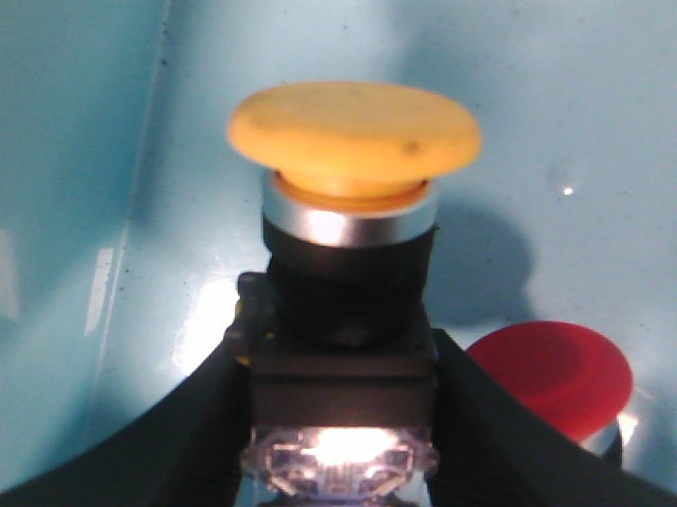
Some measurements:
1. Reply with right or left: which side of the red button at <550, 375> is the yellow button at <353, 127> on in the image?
Left.
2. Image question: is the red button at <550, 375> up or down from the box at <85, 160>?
Down.
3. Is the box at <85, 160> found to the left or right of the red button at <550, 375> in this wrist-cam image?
Left.
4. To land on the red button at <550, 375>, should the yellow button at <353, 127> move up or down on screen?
Down.
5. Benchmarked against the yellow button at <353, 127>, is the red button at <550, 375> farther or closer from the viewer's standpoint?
Farther.
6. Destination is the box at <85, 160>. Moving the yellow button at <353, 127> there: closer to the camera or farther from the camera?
Farther.
